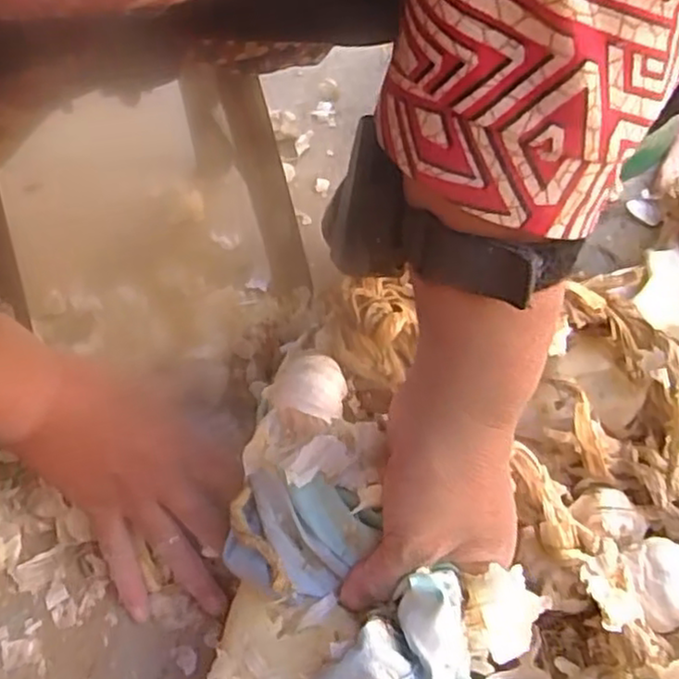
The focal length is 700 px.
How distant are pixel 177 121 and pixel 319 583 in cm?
44.9

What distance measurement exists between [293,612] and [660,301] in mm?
350

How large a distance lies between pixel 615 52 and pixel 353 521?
0.737 ft

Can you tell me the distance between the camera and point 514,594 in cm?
31.1

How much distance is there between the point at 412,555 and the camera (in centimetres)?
29.8

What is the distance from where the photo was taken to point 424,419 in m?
0.30

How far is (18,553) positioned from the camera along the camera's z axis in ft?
1.39

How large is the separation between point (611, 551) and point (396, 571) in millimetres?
139

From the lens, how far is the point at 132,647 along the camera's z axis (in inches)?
15.62

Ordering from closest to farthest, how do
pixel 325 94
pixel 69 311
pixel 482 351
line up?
1. pixel 482 351
2. pixel 69 311
3. pixel 325 94

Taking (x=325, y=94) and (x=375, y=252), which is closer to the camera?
(x=375, y=252)

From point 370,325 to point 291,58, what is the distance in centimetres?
16.8

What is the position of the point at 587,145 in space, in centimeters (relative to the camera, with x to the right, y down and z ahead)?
(8.0, -6.2, 23.2)

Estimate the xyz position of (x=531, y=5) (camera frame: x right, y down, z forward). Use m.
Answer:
(0.055, -0.097, 0.209)

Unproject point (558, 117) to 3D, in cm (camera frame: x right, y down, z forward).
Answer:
(6.8, -7.0, 22.6)

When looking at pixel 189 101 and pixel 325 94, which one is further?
pixel 325 94

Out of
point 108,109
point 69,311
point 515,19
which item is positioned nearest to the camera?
point 515,19

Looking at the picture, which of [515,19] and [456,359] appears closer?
[515,19]

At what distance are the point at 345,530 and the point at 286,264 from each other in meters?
0.23

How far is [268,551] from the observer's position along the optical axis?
1.122 ft

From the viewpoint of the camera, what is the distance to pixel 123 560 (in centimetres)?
40.5

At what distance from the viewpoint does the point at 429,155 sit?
9.73 inches

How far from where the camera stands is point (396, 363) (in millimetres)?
376
